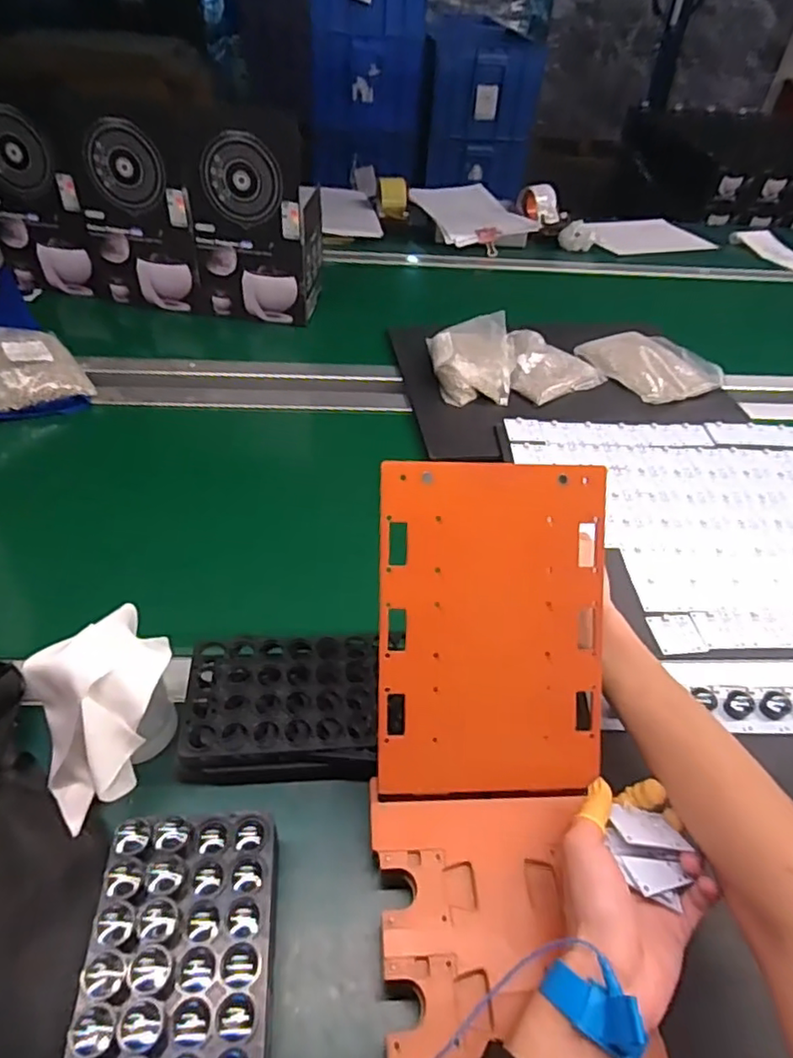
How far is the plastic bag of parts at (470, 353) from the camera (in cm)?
89.7
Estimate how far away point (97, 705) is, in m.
0.388
